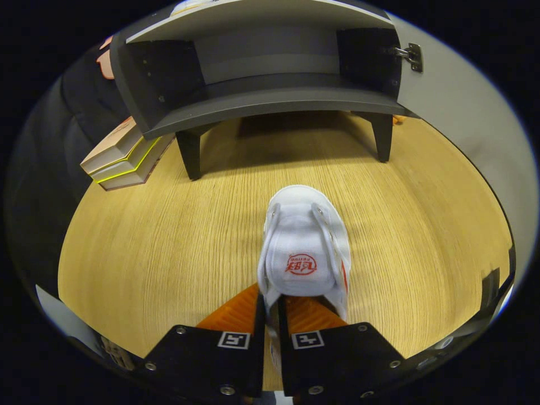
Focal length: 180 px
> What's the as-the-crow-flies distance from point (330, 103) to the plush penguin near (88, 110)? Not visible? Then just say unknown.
unknown
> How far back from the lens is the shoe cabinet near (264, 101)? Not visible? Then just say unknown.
0.174 metres.
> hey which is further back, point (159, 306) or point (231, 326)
Point (159, 306).
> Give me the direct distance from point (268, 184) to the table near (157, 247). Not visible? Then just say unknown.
0.176 metres.
